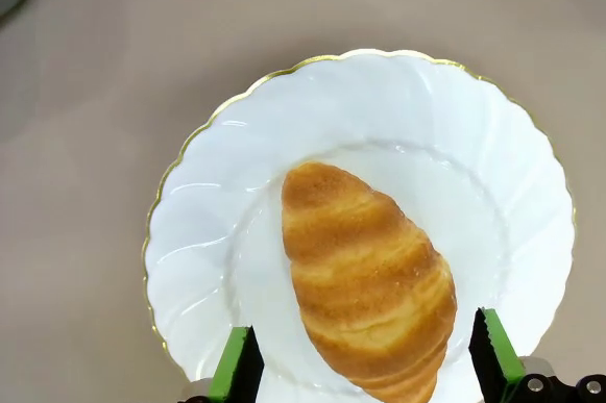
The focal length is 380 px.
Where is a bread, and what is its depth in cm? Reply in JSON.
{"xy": [373, 285], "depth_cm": 14.3}
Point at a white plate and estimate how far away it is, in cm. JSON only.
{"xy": [407, 120], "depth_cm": 15.4}
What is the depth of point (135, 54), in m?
0.142
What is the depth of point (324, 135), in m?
0.154
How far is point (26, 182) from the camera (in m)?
0.154
